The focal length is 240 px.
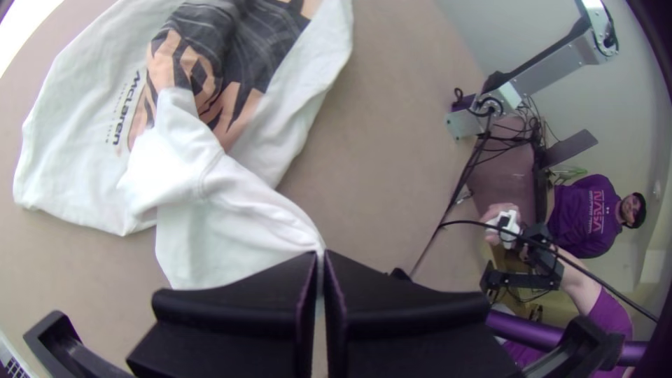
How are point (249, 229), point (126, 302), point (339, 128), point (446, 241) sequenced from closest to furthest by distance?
point (249, 229) → point (126, 302) → point (339, 128) → point (446, 241)

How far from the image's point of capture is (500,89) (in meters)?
0.27

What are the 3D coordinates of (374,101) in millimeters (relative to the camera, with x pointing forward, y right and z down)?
(327, 81, -135)

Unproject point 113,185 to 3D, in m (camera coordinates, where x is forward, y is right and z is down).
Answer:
(0.184, -0.215, -0.008)

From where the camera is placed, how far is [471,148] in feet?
1.45

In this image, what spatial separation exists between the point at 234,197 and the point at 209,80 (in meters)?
0.14

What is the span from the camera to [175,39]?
0.584 ft

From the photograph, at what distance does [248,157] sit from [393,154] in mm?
206

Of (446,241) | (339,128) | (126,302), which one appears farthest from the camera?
(446,241)

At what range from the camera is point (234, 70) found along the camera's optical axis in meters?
0.23

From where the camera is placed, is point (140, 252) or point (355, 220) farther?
point (355, 220)

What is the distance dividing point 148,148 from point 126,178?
0.04 metres

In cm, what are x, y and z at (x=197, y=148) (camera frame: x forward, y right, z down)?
(15.4, -8.6, -3.2)

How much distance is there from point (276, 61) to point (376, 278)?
0.26 metres

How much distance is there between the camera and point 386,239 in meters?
0.33

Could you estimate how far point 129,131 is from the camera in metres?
0.19

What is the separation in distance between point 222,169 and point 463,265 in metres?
0.50

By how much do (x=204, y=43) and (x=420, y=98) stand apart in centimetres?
34.4

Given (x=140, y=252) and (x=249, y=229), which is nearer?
(x=249, y=229)

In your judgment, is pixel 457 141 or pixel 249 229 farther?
pixel 457 141

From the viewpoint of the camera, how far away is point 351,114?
12.20 inches

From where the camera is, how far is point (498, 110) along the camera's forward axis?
29.7 centimetres

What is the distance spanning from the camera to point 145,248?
0.20 meters
